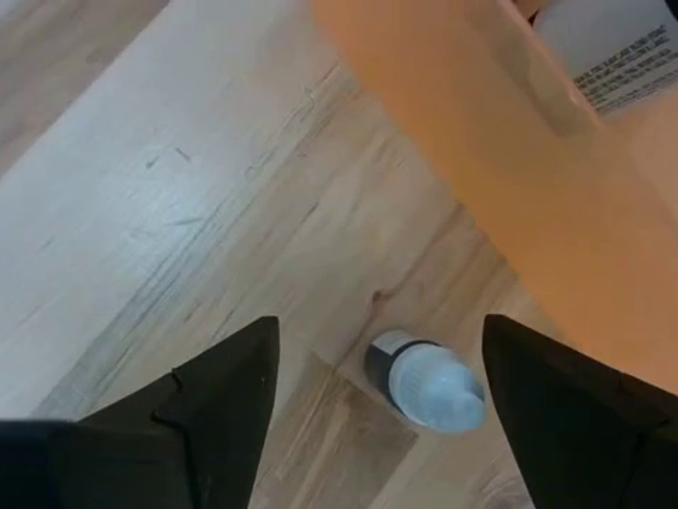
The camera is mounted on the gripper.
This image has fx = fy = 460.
Depth of the white-capped bottle at (425, 389) from the viewer? A rough figure will do.
10 centimeters from the camera.

please estimate depth for the point at (226, 226)
A rough figure will do.
13 centimeters or so.

how far away is the point at (558, 427) from the camera in this shot
A rough figure will do.
Around 7 centimeters.

